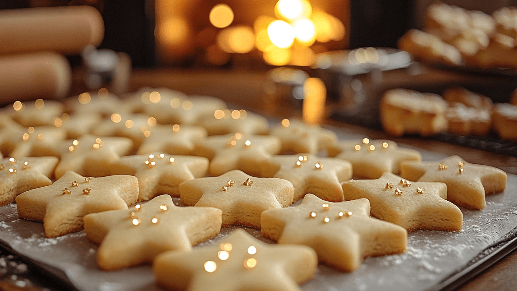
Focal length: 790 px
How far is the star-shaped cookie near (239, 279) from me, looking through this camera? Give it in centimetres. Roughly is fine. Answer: 35 cm
